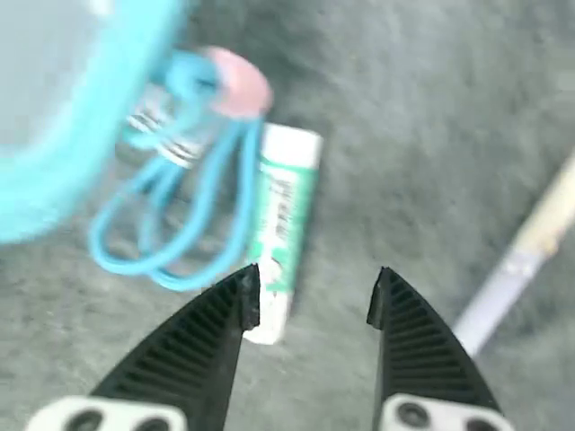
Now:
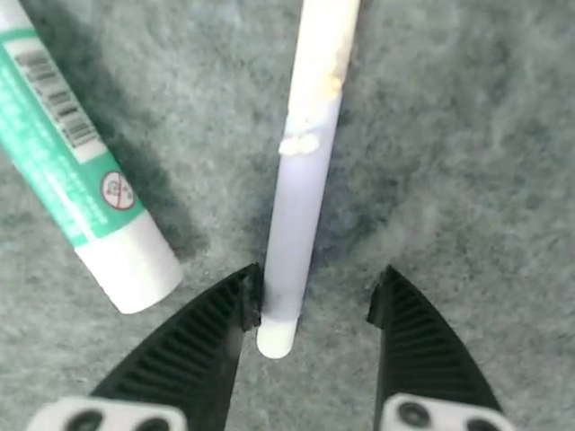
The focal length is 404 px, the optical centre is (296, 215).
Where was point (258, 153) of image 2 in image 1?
[477, 262]
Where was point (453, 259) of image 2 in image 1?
[557, 363]
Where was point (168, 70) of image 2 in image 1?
[453, 199]
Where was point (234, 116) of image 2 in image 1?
[476, 236]
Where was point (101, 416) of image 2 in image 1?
on the gripper
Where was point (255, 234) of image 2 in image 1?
[450, 309]
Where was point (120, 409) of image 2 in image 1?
on the gripper
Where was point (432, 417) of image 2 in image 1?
on the gripper
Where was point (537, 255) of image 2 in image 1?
out of view
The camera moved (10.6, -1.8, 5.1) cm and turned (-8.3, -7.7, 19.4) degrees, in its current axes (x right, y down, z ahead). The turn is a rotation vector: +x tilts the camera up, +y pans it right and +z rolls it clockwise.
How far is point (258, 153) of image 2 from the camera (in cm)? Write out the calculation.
Same point in image 1: (477, 262)
Lens distortion: small
With the camera's turn undone = (477, 262) rotated by (8.3, 7.7, -19.4) degrees = (543, 128)
Disparity in x = 543 - 258 = 285 px
Pixels from centre = 543 - 296 = 247 px
Depth = (focal length × move right - pixels from centre × move ahead) / disparity = (404 × 10.6 - 247 × 5.1) / 285 = (4282.4 - 1259.7) / 285 = 3022.7 / 285 = 10.6 cm
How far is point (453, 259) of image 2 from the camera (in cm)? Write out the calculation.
Same point in image 1: (557, 363)
Lens distortion: small
With the camera's turn undone = (557, 363) rotated by (8.3, 7.7, -19.4) degrees = (661, 202)
Disparity in x = 661 - 453 = 208 px
Pixels from centre = 661 - 296 = 365 px
Depth = (focal length × move right - pixels from centre × move ahead) / disparity = (404 × 10.6 - 365 × 5.1) / 208 = (4282.4 - 1861.5) / 208 = 2420.9 / 208 = 11.6 cm
